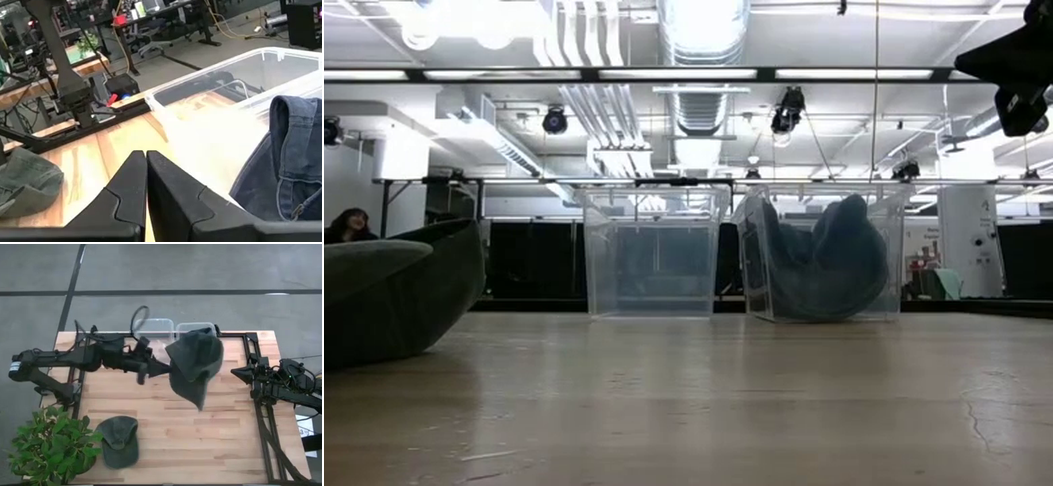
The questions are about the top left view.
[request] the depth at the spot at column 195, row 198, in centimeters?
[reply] 7.1 cm
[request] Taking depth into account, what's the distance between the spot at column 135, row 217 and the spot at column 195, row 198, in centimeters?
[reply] 1.7 cm
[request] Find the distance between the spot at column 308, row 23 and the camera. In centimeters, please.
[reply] 325.4 cm
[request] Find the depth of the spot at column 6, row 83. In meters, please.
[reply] 1.926 m
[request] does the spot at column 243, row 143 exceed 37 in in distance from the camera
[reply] no
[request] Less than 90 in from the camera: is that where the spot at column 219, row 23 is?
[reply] no
